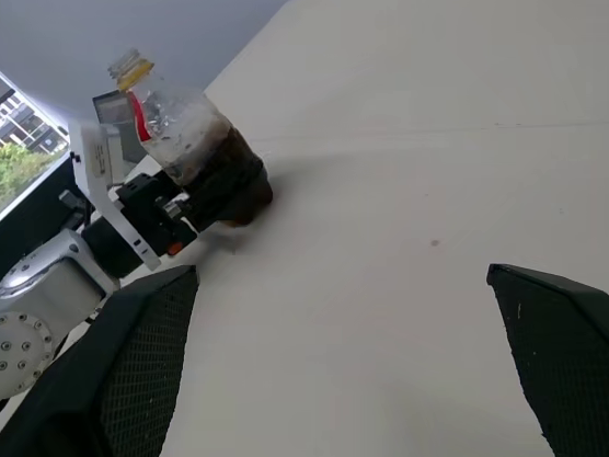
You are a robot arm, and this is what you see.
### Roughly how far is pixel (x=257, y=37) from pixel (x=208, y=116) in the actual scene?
56.9cm

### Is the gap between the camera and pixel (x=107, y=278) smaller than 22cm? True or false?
false

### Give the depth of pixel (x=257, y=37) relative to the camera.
81.9cm

